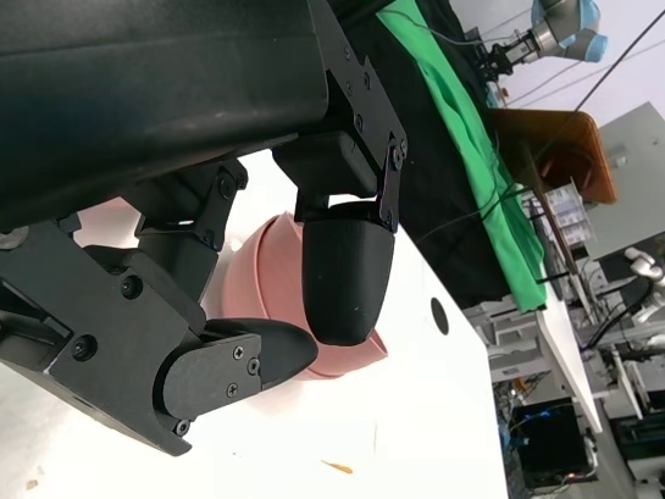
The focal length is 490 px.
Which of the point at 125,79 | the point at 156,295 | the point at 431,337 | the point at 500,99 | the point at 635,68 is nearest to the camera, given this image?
the point at 125,79

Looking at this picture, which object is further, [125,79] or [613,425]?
[613,425]

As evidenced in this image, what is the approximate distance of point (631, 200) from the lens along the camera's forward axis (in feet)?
4.536

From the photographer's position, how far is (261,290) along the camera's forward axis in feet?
0.975

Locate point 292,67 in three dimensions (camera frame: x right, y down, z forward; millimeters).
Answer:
(-7, -34, 89)

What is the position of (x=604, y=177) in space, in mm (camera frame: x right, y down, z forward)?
(618, -164, 1083)

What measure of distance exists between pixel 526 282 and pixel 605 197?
0.277 metres

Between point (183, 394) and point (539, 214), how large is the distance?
4.046 feet

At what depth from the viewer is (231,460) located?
27.9cm

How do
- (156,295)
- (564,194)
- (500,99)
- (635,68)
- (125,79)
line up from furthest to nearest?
(635,68) > (500,99) > (564,194) > (156,295) > (125,79)

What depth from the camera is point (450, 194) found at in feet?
3.159

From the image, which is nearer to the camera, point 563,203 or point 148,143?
point 148,143

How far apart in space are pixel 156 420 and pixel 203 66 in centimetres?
6.7

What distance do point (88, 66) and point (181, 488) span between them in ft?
0.786

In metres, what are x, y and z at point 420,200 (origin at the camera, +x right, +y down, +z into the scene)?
(0.177, -0.099, 0.974)

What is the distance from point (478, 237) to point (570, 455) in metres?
2.072

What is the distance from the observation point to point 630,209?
1373mm

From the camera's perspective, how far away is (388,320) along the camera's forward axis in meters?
0.538

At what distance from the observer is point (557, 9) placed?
111.5 centimetres

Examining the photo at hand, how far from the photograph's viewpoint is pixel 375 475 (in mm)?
398

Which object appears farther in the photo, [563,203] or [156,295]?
[563,203]

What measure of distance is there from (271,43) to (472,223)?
0.976 metres

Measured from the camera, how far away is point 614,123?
154.6 centimetres
